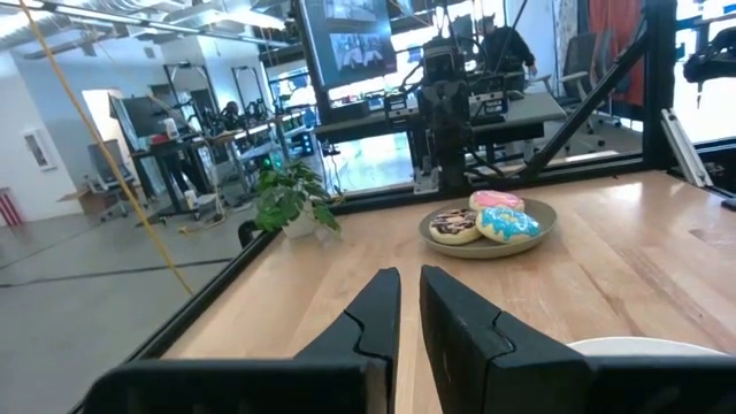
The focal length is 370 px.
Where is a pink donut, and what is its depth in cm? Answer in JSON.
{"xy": [484, 199], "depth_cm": 55.5}
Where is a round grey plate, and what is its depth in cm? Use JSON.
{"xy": [484, 248], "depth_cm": 46.8}
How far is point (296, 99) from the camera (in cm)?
446.8
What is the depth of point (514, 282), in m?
0.423
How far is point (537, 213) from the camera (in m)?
0.544
